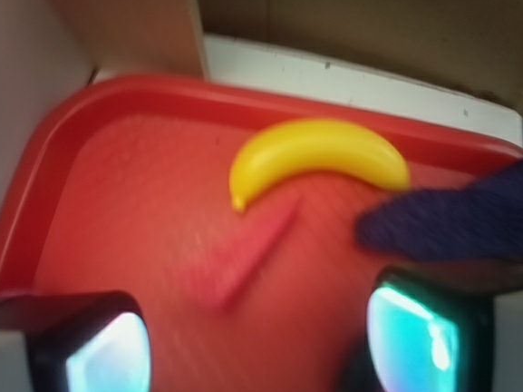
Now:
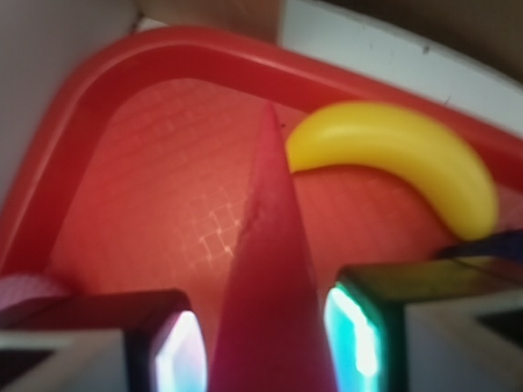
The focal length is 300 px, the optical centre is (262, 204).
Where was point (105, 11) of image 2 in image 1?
[62, 71]
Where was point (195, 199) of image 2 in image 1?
[153, 209]
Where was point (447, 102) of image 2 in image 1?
[350, 103]
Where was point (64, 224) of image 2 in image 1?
[46, 247]
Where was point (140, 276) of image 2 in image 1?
[114, 280]
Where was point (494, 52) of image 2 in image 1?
[383, 56]
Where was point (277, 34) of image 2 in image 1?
[203, 71]
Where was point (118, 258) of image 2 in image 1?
[94, 268]
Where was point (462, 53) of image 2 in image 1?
[358, 62]
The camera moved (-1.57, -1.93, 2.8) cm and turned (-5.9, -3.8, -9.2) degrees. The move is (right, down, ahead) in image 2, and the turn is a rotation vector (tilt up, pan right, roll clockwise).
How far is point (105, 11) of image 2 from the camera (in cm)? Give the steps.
In image 1: (62, 71)
Lens distortion: too large to triangulate
Estimated depth ≈ 12.9 cm
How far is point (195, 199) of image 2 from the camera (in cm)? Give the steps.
In image 1: (153, 209)
Lens distortion: small
Without the rotation = (153, 209) rotated by (5.9, 3.8, 9.2) degrees = (177, 163)
Disparity in y = 163 - 199 = -36 px
Pixels from centre = 163 - 204 = -41 px
Depth = (focal length * move down - pixels from centre * move ahead) / disparity = (300 * (-1.93) - (-41) * 2.8) / (-36) = (-579 - (-114.8)) / (-36) = -464.2 / (-36) = 12.9 cm
